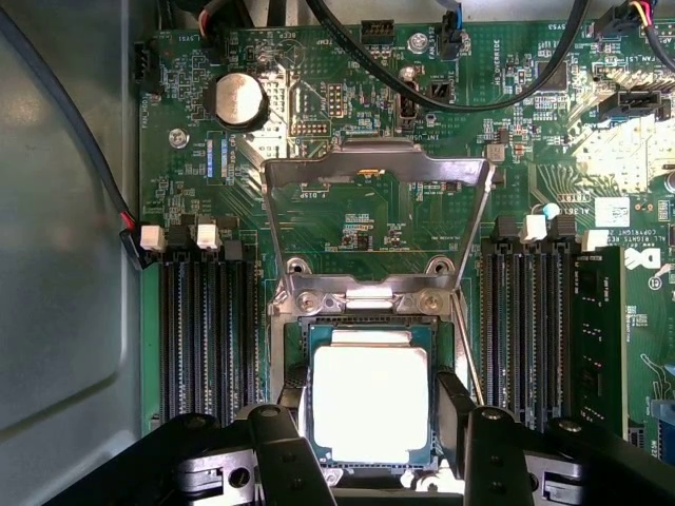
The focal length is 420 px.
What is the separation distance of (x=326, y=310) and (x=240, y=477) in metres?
0.072

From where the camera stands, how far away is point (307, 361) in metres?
0.159

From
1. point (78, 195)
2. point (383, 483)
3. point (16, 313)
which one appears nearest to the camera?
point (16, 313)

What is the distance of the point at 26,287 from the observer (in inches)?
4.36

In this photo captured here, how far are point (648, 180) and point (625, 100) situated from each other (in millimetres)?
32

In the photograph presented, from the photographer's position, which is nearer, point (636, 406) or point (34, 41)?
point (34, 41)

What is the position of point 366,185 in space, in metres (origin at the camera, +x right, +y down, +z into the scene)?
(0.011, -0.028, 0.162)

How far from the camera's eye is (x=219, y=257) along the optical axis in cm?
15.4

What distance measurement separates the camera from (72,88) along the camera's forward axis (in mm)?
129

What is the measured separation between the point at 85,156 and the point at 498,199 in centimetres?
14.7

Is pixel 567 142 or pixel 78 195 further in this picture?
pixel 567 142

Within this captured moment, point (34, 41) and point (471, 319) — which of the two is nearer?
point (34, 41)

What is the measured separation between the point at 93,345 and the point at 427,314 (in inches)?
4.63

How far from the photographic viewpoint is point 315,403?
15.3cm

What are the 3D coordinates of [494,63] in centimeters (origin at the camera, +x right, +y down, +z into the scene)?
(6.1, -7.6, 16.1)

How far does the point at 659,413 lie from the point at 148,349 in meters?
0.198

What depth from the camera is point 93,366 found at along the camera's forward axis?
13.9cm

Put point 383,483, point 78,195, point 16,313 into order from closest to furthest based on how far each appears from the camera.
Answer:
point 16,313 → point 78,195 → point 383,483

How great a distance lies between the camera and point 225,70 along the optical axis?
16.4 cm

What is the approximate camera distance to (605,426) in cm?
13.6

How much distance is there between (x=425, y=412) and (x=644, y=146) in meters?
0.132

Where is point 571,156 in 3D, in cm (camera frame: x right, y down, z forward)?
(9.1, -3.9, 16.0)

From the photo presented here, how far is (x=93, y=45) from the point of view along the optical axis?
0.139 meters
